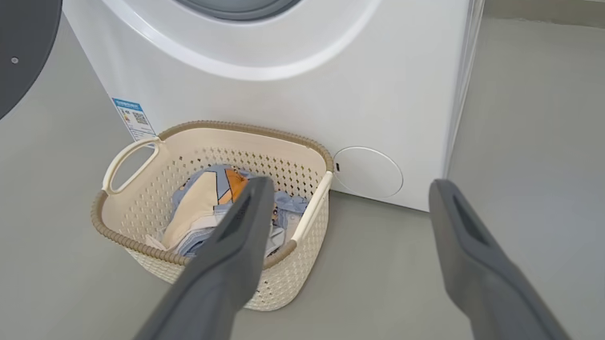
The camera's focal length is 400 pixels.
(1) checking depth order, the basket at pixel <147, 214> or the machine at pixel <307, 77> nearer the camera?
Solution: the machine
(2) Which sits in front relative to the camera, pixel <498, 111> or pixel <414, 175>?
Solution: pixel <414, 175>
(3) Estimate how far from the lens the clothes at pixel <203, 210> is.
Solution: 0.523 m
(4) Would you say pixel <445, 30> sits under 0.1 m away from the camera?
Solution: no
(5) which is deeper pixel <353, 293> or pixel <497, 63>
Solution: pixel <497, 63>
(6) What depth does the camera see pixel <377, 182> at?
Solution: 0.559 m
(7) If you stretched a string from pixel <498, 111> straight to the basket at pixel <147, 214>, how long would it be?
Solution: 0.626 m
